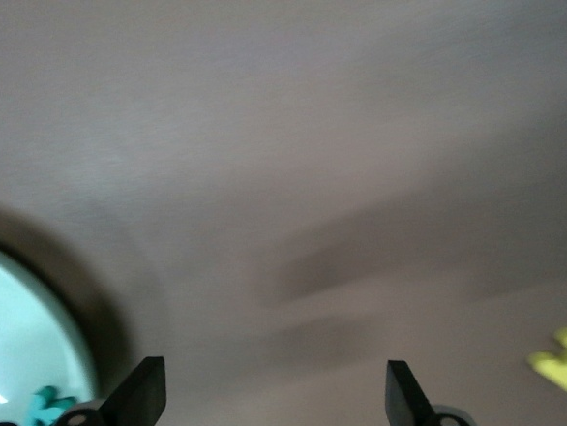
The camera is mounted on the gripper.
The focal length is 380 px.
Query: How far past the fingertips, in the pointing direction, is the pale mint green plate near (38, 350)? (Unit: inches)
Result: 2.8
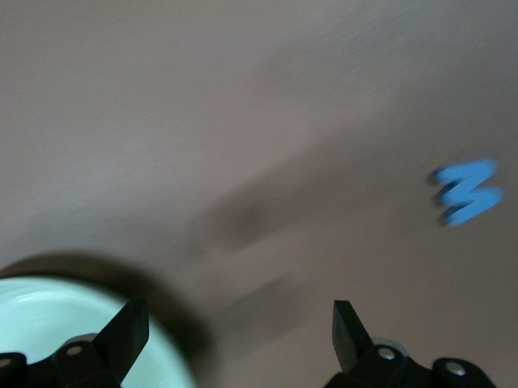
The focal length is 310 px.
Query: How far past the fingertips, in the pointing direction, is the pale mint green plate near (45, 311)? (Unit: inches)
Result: 2.0
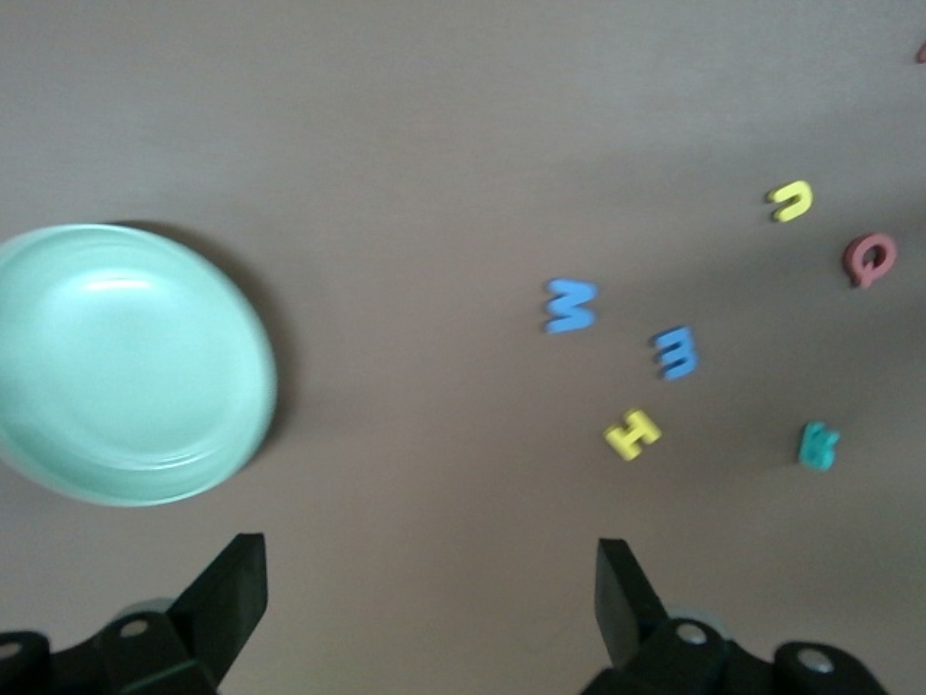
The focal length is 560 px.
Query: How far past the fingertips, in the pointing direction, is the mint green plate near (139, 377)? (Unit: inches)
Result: 9.2
